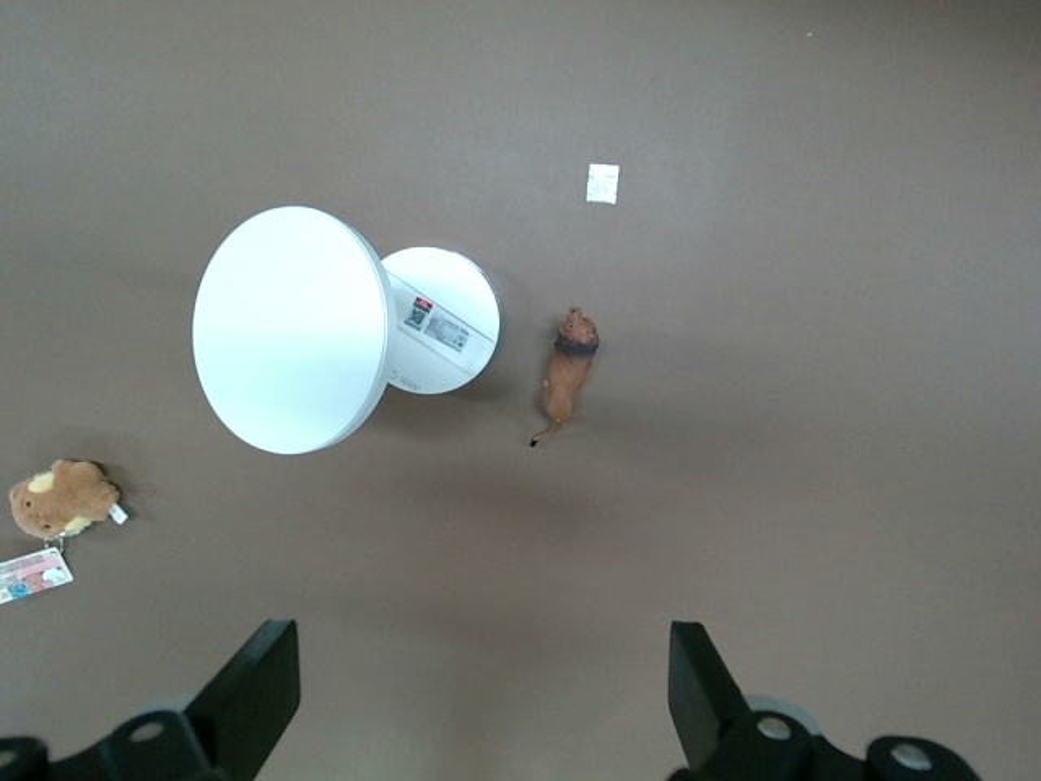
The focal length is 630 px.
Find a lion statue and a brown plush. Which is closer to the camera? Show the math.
Lion statue: at (568, 366), depth ≈ 48.4 cm
Brown plush: at (64, 495), depth ≈ 54.6 cm
Compare the depths: 48.4 < 54.6
Closer to the camera: lion statue
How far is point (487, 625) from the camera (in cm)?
59.6
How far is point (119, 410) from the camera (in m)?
0.559
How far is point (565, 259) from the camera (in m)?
0.526
